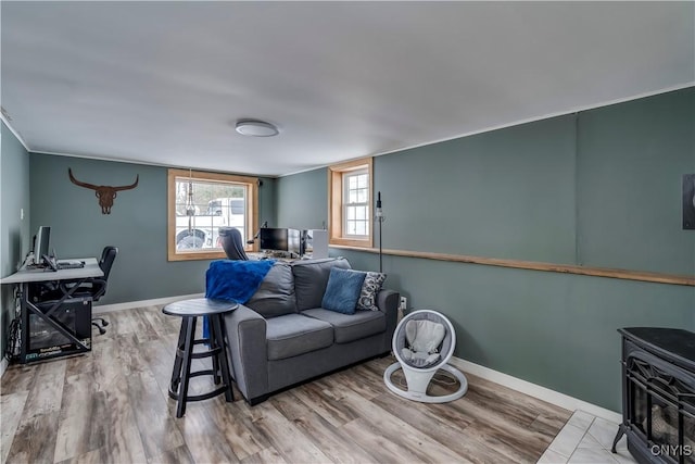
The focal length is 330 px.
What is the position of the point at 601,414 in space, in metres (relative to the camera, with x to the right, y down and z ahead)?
(1.77, 1.27, 2.28)

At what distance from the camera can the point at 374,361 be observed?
325 cm

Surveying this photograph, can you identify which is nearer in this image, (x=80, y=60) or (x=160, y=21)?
(x=160, y=21)

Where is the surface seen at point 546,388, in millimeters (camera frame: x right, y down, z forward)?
(1550, 1216, 2545)

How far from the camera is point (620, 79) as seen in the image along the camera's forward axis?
1938mm

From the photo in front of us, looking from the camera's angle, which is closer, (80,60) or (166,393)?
(80,60)

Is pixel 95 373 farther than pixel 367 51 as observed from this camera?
Yes

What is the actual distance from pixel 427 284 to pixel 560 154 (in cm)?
165

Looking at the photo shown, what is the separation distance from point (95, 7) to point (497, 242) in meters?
3.01

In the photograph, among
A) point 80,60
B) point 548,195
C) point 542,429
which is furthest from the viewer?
point 548,195

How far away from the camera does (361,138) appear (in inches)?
131

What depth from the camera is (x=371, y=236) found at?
13.5ft

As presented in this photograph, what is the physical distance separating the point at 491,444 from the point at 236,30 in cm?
268

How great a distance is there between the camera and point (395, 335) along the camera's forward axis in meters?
2.88

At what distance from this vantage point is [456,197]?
10.6ft

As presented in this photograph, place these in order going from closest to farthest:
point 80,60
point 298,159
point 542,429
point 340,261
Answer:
point 80,60
point 542,429
point 340,261
point 298,159

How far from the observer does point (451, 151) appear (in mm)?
3271

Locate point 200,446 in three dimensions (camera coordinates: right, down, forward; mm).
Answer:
(-876, 1274, 1948)

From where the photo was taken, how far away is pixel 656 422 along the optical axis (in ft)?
5.57

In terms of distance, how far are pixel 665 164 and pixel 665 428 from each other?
1538mm

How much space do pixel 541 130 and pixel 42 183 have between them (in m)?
5.70

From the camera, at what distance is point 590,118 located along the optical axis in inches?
93.5

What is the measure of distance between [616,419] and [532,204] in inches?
62.8
